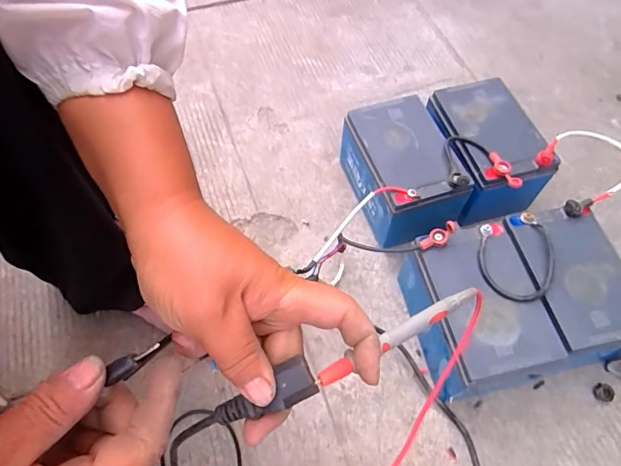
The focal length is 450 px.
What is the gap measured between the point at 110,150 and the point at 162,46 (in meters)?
0.068

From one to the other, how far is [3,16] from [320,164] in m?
0.453

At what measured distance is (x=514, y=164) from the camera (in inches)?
20.47

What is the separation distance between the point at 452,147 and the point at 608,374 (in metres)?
0.305

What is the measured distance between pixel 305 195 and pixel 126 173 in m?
0.386

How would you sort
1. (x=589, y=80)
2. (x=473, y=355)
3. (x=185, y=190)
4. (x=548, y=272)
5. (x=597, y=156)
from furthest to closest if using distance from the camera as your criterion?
1. (x=589, y=80)
2. (x=597, y=156)
3. (x=548, y=272)
4. (x=473, y=355)
5. (x=185, y=190)

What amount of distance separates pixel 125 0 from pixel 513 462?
0.510 meters

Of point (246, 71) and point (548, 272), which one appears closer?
point (548, 272)

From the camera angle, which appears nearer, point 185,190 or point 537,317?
point 185,190

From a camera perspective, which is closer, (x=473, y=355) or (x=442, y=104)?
(x=473, y=355)

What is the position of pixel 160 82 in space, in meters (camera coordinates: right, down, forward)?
(-0.082, -0.083, 0.250)

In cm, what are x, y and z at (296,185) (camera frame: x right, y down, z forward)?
(-1.9, -6.4, 61.7)

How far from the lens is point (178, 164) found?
0.250 metres

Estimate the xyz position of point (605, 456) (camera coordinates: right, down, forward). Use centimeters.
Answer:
(29.9, 22.7, 46.0)

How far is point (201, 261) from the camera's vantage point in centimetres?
22.7

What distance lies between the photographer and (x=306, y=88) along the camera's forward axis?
71.2cm

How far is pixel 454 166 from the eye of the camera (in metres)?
0.509

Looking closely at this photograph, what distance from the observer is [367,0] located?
2.656 ft

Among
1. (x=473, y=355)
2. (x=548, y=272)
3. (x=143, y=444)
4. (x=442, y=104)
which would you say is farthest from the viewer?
(x=442, y=104)

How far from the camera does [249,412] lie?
9.50 inches

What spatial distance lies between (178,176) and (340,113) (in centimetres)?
48.4

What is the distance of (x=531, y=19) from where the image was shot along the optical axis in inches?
31.41

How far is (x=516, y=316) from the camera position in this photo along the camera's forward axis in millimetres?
431
